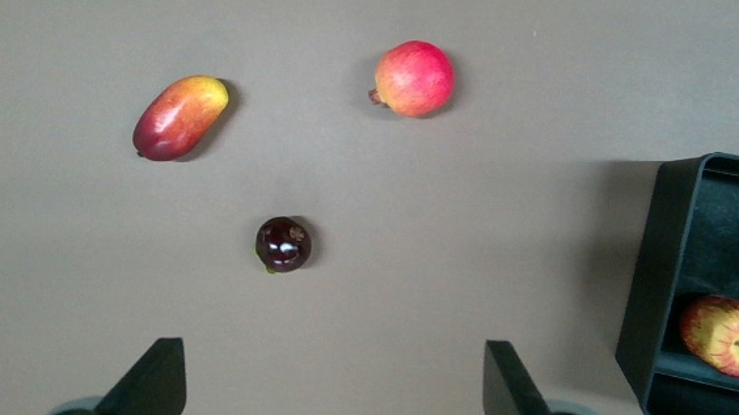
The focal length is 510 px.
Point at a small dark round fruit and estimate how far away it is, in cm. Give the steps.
Location: (284, 244)
Opposite edges: (256, 245), (311, 245)
Span in the image = 311 - 256 = 55 px
Real span: about 5.8 cm
Distance from the camera = focal length * real span / span in the image = 510 * 5.8 / 55 = 53.8 cm
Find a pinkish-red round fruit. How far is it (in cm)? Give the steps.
Location: (416, 76)
Opposite edges: (378, 62), (450, 94)
Span in the image = sqrt((450 - 378)^2 + (94 - 62)^2) = 79 px
Real span: about 7.8 cm
Distance from the camera = focal length * real span / span in the image = 510 * 7.8 / 79 = 50.4 cm
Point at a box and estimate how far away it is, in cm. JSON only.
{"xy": [712, 233], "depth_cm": 51.7}
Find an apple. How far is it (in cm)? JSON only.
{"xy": [723, 331], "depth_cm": 46.0}
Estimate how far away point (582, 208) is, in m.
0.537
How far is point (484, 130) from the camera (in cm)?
54.8
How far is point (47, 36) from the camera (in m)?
0.619
